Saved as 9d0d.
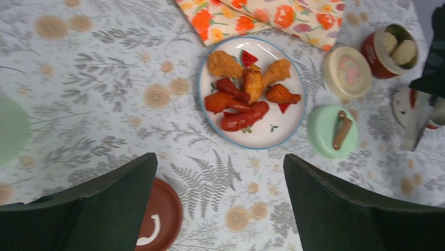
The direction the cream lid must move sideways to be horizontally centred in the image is left.
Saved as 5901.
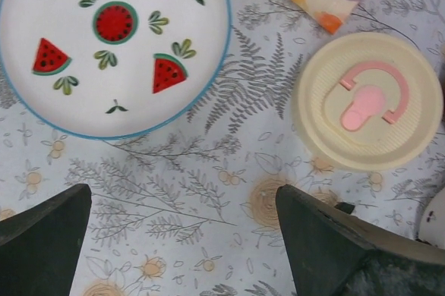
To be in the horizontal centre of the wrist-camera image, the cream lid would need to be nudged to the left.
